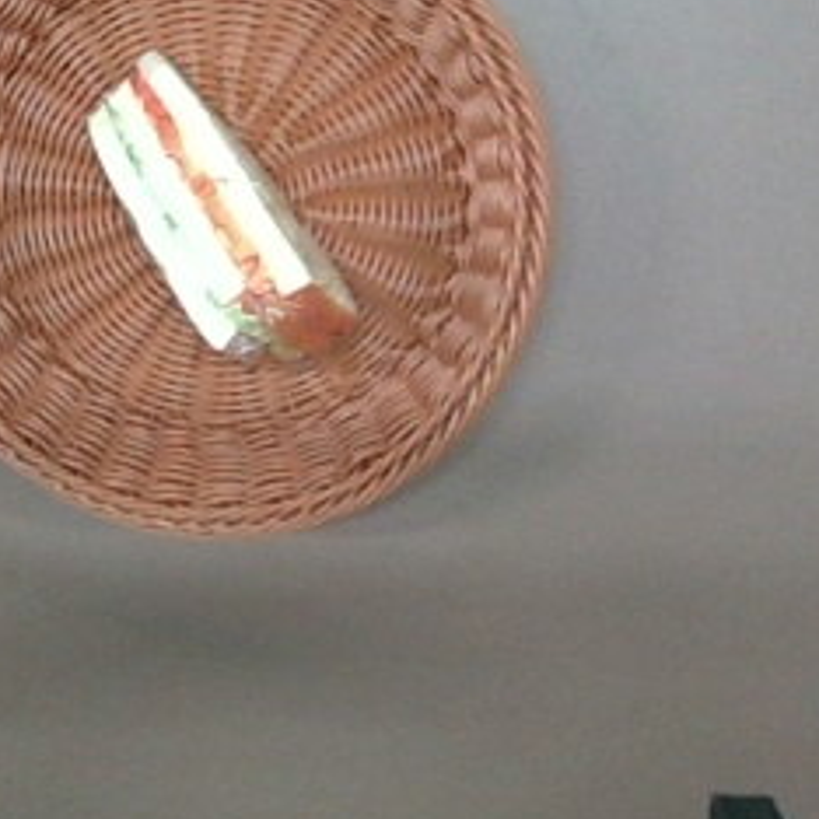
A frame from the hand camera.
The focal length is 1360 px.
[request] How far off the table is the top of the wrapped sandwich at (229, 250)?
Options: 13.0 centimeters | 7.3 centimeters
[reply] 13.0 centimeters
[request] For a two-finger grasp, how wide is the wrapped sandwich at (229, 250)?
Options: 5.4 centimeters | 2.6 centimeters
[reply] 5.4 centimeters
